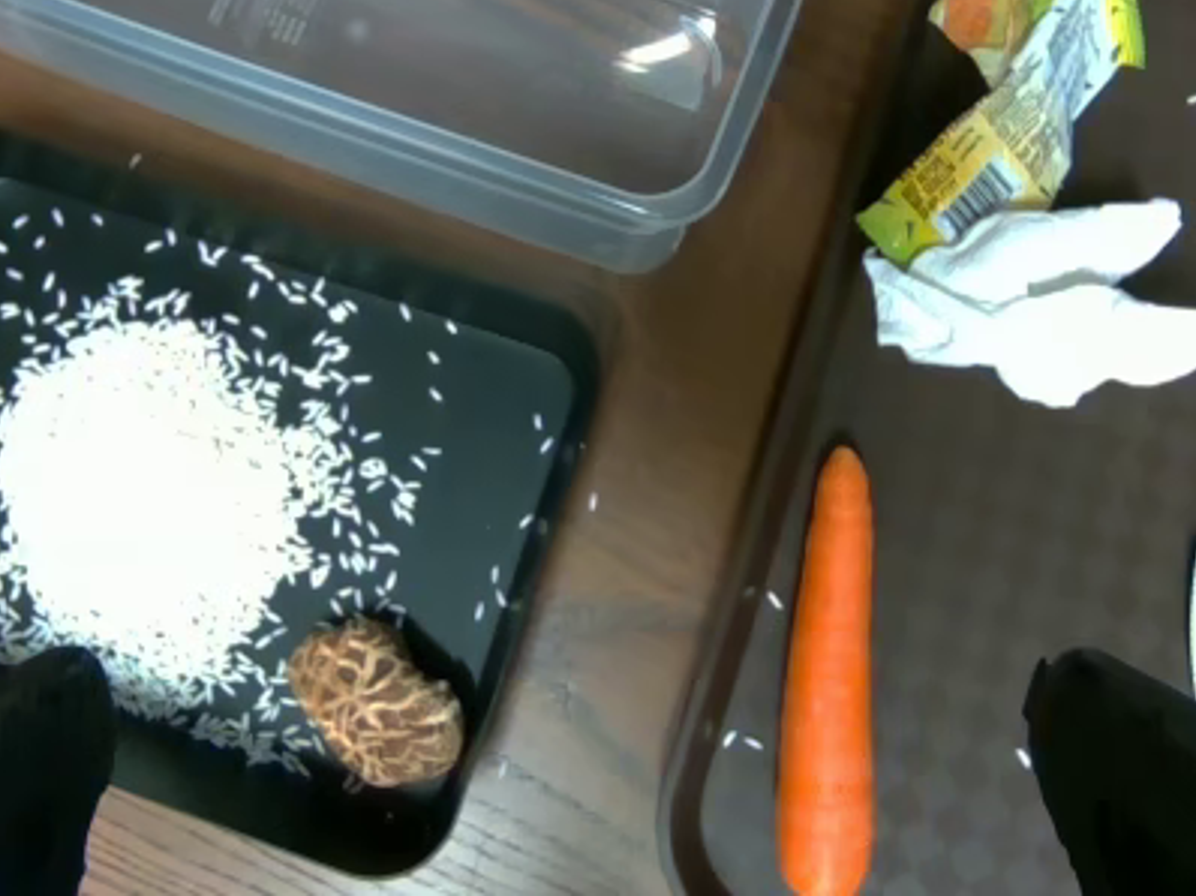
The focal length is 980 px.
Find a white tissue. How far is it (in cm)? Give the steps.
Position in the image: (1008, 305)
Opposite edges: (1054, 212), (1096, 381)
Apparent span = sqrt((1096 - 1054)^2 + (381 - 212)^2) = 174 px
Real span ≈ 5.9 cm
Distance = focal length * real span / apparent span = 980 * 5.9 / 174 = 33.2 cm
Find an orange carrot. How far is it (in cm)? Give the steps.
Position in the image: (827, 810)
Opposite edges: (788, 672), (869, 672)
Apparent span = 869 - 788 = 81 px
Real span ≈ 2.6 cm
Distance = focal length * real span / apparent span = 980 * 2.6 / 81 = 31.5 cm
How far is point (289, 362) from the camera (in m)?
0.36
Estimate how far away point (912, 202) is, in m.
0.33
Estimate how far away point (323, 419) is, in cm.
35.6
